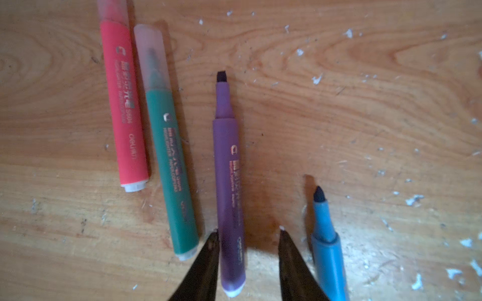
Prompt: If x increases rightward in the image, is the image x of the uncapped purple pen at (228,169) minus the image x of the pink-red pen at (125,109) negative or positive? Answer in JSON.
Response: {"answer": "positive"}

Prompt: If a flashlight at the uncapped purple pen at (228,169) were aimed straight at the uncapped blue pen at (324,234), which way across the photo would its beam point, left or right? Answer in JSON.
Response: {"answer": "right"}

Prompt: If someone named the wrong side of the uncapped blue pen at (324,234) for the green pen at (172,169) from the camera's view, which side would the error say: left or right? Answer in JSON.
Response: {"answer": "right"}

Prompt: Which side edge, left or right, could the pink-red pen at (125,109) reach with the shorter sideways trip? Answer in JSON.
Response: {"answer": "left"}

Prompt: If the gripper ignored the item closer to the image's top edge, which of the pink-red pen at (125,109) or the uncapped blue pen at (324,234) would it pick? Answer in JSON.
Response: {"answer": "the uncapped blue pen"}

